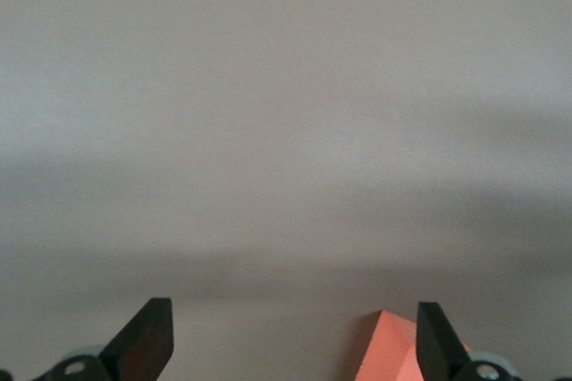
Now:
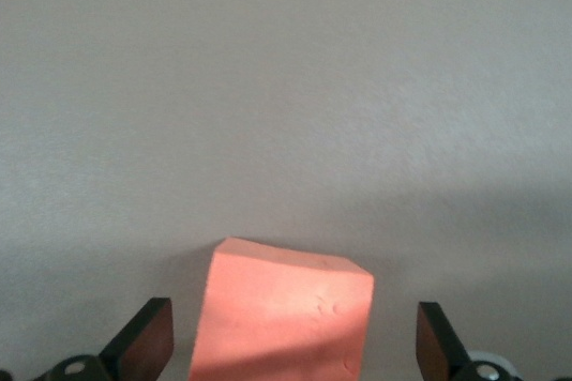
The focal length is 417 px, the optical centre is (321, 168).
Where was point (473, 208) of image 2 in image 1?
[544, 314]
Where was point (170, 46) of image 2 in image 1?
[369, 173]
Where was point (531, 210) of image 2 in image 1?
out of view
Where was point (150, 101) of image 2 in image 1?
[350, 209]
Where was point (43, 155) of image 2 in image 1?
[275, 236]
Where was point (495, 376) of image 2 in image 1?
on the gripper
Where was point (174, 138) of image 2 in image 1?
[361, 237]
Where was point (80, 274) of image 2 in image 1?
[287, 319]
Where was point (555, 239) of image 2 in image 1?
out of view
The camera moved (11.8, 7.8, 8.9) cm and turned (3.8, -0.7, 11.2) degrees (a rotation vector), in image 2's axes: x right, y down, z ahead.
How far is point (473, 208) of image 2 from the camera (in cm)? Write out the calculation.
Match in image 1: (544, 314)
Lens distortion: small
Corrected for the turn = (544, 314) rotated by (-3.8, 0.7, -11.2) degrees = (583, 298)
Shift in x = 583 - 473 = 110 px
Pixels from centre = 583 - 321 = 262 px
Depth = (focal length * move right - pixels from centre * move ahead) / shift = (417 * 11.8 - 262 * 8.9) / 110 = (4920.6 - 2331.8) / 110 = 2588.8 / 110 = 23.5 cm
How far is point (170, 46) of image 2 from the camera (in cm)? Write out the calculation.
Match in image 1: (369, 173)
Lens distortion: small
Corrected for the turn = (369, 173) rotated by (-3.8, 0.7, -11.2) degrees = (377, 191)
Shift in x = 377 - 170 = 207 px
Pixels from centre = 377 - 321 = 56 px
Depth = (focal length * move right - pixels from centre * move ahead) / shift = (417 * 11.8 - 56 * 8.9) / 207 = (4920.6 - 498.4) / 207 = 4422.2 / 207 = 21.4 cm
